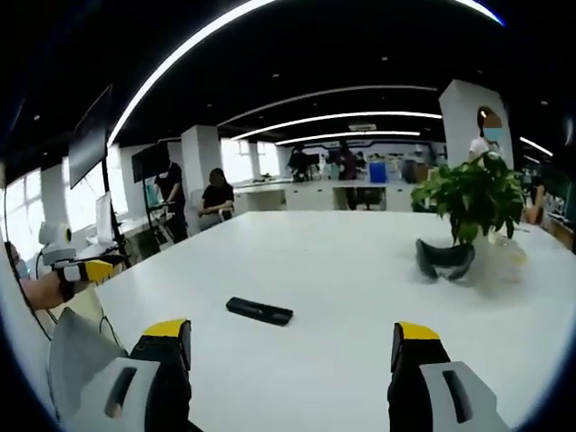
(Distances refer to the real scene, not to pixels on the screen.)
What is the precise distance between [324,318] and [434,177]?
52.9 centimetres

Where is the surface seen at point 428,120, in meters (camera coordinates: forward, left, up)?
(3.625, -3.721, 2.659)

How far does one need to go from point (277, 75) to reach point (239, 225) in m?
2.398

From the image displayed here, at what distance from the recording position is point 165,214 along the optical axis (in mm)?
1979

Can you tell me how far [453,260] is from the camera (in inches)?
13.70

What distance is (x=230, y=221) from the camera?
3.914 feet

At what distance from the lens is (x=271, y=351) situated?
0.261m

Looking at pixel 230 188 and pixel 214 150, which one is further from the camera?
pixel 214 150

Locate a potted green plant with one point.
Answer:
[474, 193]

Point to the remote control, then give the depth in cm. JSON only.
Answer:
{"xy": [259, 311], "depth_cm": 34.8}

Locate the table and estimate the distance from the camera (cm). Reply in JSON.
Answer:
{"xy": [361, 270], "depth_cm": 47.5}

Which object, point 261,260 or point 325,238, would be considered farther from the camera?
point 325,238

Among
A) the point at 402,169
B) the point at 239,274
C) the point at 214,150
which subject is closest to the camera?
the point at 239,274

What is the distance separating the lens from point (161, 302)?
395 millimetres

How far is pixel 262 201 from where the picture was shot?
3228 mm

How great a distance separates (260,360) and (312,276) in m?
0.275

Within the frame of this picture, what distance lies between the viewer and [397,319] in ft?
0.925

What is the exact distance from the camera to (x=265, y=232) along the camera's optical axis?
2.916ft

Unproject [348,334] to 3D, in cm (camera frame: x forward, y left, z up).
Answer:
(27.7, -10.7, -20.6)

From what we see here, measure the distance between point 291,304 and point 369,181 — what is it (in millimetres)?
2811
